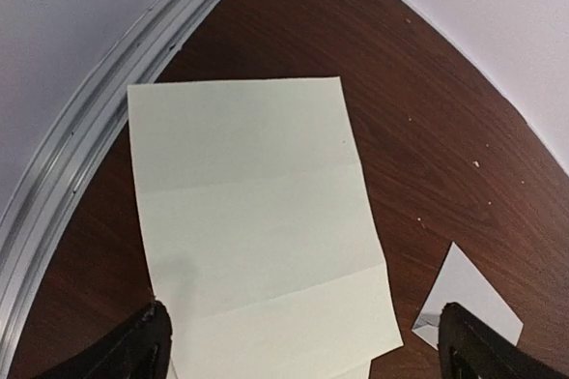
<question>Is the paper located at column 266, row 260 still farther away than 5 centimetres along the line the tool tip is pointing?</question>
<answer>Yep.</answer>
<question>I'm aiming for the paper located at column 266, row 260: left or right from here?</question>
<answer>Left.</answer>
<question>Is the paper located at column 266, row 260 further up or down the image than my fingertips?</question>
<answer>Up.</answer>
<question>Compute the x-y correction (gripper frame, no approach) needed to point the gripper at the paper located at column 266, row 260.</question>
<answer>2.8 centimetres left, 8.0 centimetres down.</answer>
